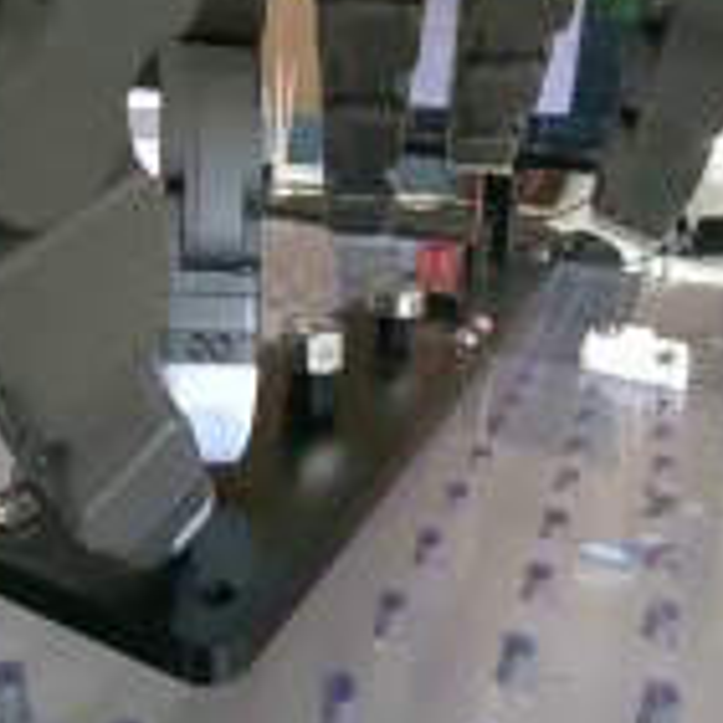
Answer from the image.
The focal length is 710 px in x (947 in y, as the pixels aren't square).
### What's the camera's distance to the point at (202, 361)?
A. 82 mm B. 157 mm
B

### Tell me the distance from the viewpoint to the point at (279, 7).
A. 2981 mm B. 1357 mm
A

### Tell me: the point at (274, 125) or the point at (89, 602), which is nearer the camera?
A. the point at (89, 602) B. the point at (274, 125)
A

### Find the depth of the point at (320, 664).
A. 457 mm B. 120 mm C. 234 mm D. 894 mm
B

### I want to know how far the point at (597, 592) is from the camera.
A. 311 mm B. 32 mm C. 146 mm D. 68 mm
C

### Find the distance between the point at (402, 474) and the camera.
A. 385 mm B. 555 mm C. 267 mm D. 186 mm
D

